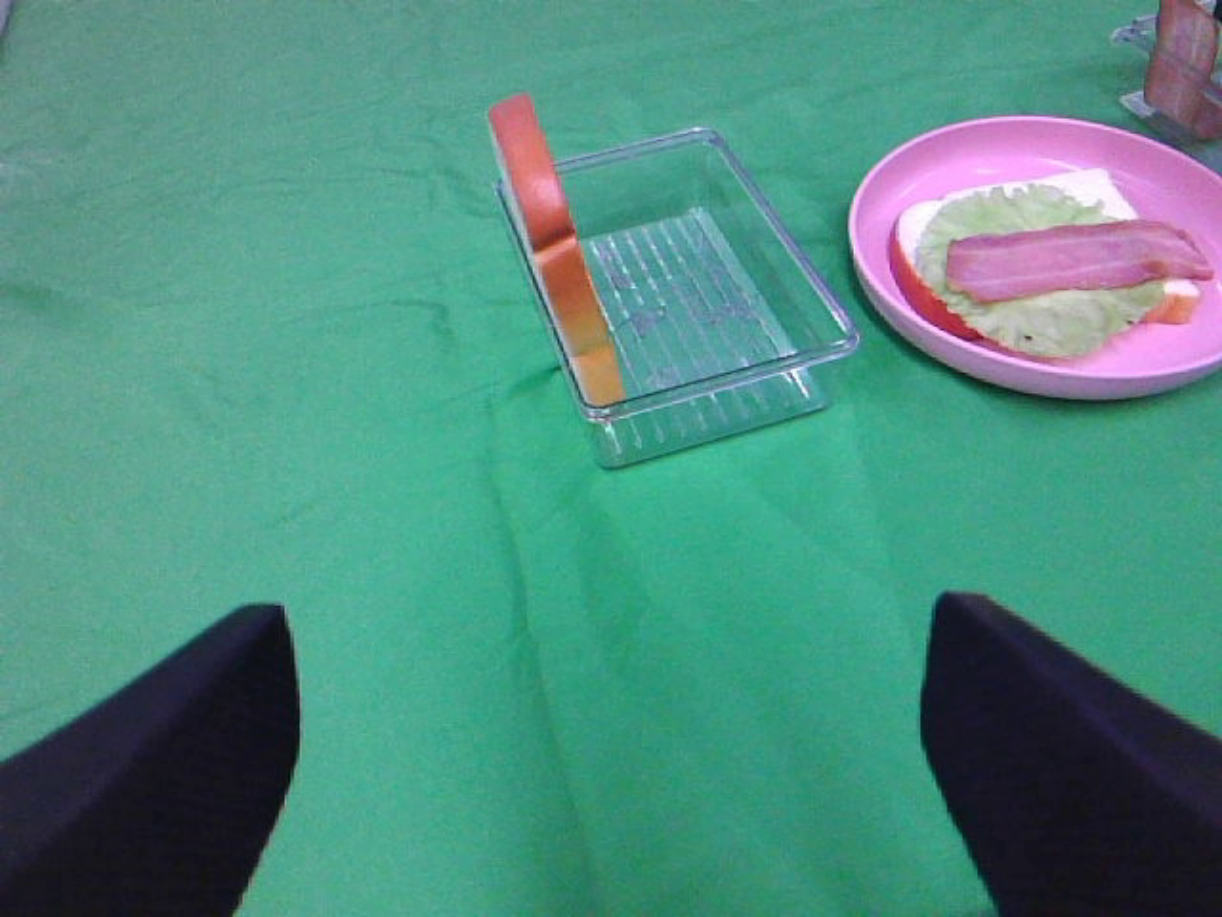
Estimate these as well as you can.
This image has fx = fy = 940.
Operator: Need the bacon strip at (1127, 253)'s length.
Robot: About 12.9 centimetres, I think.
Operator: Looking at this photo, what's the depth of the bacon strip at (1127, 253)?
Robot: The depth is 47.3 centimetres.
Operator: Looking at this photo, what's the depth of the bread slice at (1089, 186)?
Robot: It's roughly 53.3 centimetres from the lens.
Operator: How far is the bacon strip at (1127, 253) away from the plate at (1165, 182)?
Robot: I'd say 9.7 centimetres.
Operator: What's the camera's distance to the plate?
Robot: About 53.4 centimetres.
